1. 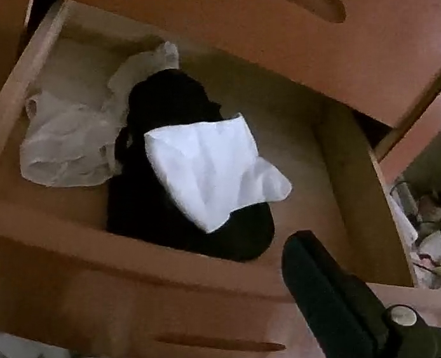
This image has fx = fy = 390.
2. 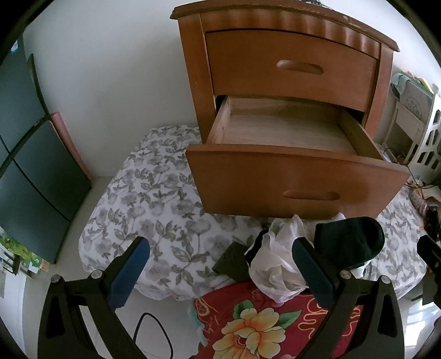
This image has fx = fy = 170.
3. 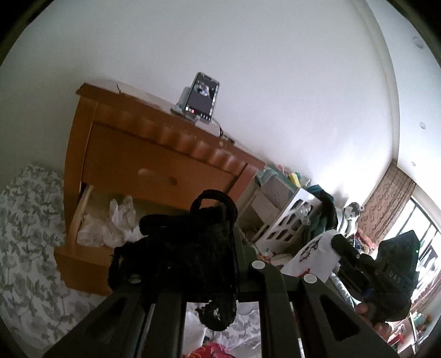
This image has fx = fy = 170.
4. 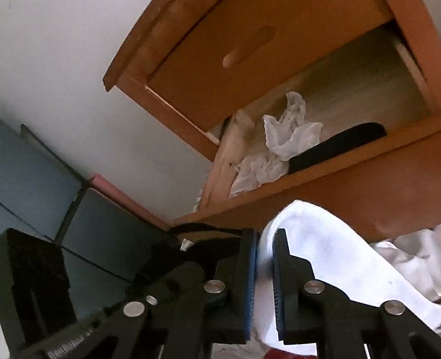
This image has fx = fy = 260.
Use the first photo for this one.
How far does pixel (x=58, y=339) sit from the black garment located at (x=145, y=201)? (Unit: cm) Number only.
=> 11.2
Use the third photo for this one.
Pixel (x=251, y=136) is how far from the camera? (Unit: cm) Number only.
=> 82.4
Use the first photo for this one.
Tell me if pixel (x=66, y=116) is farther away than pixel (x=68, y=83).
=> no
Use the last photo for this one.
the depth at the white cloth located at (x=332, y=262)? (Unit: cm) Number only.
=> 12.9
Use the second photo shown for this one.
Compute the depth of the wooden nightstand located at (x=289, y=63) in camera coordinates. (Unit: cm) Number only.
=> 24.2
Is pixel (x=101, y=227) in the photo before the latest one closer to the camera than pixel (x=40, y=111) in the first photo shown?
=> no
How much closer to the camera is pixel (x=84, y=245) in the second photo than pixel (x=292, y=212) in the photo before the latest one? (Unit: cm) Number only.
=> 45.2
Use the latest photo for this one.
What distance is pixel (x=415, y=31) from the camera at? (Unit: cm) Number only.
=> 21.5
